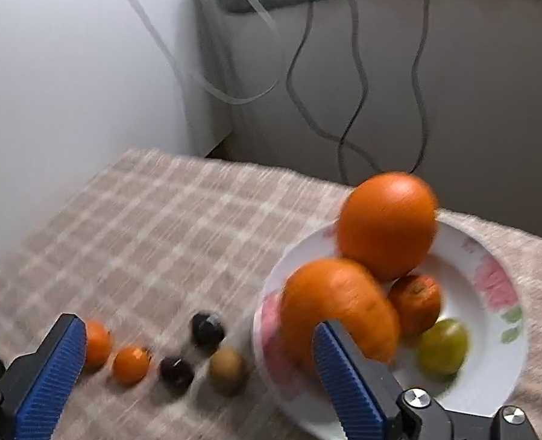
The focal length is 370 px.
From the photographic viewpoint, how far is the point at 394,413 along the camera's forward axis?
0.240ft

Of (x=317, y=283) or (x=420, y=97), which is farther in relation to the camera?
(x=420, y=97)

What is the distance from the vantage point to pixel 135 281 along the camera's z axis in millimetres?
306

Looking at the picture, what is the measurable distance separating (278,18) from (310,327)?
506mm

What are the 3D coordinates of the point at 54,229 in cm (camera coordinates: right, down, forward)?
(-25.0, 1.1, 38.1)

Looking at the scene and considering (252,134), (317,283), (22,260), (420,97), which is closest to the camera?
(317,283)

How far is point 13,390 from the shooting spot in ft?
0.209

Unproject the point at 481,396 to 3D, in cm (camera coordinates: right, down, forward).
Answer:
(12.3, 9.5, 16.8)

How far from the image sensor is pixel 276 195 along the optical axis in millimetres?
364

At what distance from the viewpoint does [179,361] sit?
222mm

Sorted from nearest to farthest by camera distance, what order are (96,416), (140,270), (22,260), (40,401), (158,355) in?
1. (40,401)
2. (96,416)
3. (158,355)
4. (140,270)
5. (22,260)

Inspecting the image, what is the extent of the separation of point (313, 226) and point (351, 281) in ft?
0.471

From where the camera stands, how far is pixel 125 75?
1.587 feet

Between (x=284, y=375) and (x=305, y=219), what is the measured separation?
16.4 cm

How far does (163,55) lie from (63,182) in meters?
0.264

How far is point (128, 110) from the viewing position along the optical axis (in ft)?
1.663

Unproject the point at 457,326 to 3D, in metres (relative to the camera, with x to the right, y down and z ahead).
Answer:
(0.114, 0.061, 0.196)

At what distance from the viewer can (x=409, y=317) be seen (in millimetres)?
210

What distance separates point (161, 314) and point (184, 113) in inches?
17.05

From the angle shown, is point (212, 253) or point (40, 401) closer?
point (40, 401)

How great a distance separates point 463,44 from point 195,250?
446 millimetres

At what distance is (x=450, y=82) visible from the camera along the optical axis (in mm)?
474
